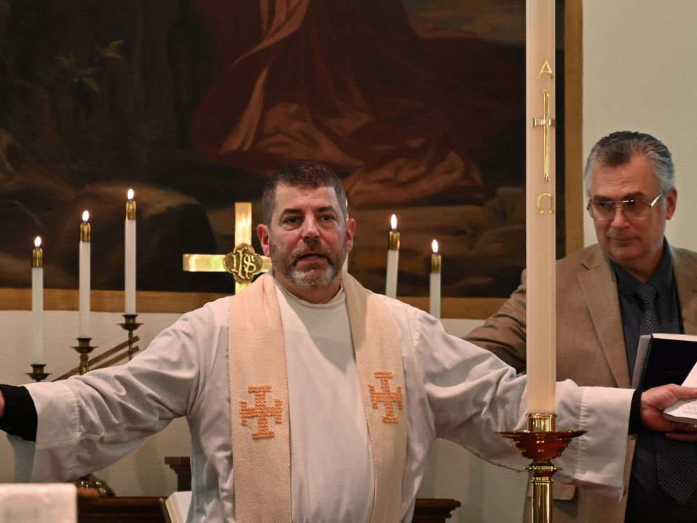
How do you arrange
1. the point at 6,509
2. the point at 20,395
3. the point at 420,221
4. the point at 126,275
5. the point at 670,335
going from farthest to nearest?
the point at 420,221 → the point at 126,275 → the point at 670,335 → the point at 20,395 → the point at 6,509

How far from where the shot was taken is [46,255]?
512 cm

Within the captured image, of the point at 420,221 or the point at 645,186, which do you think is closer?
the point at 645,186

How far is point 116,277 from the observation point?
5.21 metres

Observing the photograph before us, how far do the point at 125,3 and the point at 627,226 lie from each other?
2.59m

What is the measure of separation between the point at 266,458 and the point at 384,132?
2.50 metres

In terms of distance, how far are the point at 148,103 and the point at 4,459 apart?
175cm

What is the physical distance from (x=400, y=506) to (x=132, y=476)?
186 centimetres

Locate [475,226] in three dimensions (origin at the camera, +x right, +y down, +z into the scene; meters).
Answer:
(0.63, -0.18, 5.70)

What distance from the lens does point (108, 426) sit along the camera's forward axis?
11.2 ft

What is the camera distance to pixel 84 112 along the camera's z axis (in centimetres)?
527

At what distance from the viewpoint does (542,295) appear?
7.99 ft

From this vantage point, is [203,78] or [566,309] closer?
[566,309]

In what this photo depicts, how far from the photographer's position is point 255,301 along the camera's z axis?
3.89 meters

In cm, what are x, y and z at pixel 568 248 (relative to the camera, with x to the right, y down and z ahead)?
(109, -6, 571)

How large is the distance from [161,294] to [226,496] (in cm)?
189

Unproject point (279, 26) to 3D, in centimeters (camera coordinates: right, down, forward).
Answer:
(-34, -114, 557)

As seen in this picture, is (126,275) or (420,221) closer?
(126,275)

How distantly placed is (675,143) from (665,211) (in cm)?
160

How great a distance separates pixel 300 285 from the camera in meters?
3.88

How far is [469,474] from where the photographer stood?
5555mm

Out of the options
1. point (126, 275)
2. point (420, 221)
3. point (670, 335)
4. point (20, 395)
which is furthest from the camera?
point (420, 221)

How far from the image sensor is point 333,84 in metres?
5.60
